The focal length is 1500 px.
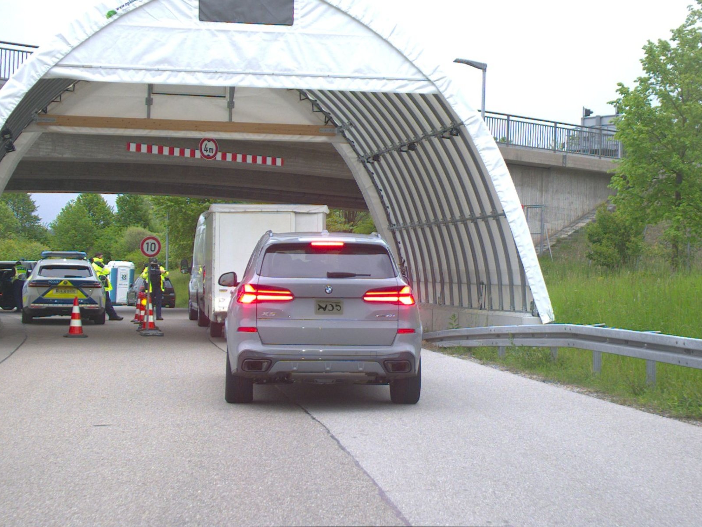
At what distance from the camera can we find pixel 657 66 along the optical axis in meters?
36.2

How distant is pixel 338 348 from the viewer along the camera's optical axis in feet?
47.2

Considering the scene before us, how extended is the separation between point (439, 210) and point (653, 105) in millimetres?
6614

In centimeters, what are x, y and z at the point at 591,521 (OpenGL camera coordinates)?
(137, -146, -858)

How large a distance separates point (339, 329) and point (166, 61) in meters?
11.7

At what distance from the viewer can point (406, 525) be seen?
8424 millimetres

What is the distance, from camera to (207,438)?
12.3m

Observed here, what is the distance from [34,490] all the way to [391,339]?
5.53 meters

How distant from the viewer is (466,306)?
31.1 m

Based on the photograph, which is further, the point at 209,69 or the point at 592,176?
the point at 592,176

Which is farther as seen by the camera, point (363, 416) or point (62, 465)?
point (363, 416)

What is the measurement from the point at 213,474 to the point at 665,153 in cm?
2691

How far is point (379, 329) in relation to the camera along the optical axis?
1440cm

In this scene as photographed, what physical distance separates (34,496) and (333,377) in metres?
5.48

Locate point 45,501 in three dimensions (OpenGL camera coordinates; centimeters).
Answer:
(-186, -144, -919)

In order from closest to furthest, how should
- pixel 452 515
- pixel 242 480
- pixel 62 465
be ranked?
pixel 452 515 < pixel 242 480 < pixel 62 465

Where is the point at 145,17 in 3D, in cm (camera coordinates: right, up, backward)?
(-340, 405, -2496)

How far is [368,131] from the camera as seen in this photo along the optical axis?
34940 mm

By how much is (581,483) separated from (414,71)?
54.5ft

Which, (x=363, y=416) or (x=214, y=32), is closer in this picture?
(x=363, y=416)

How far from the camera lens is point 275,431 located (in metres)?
12.7

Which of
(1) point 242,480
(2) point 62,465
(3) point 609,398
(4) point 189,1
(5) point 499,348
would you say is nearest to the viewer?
(1) point 242,480

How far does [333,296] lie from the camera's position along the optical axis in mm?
14316
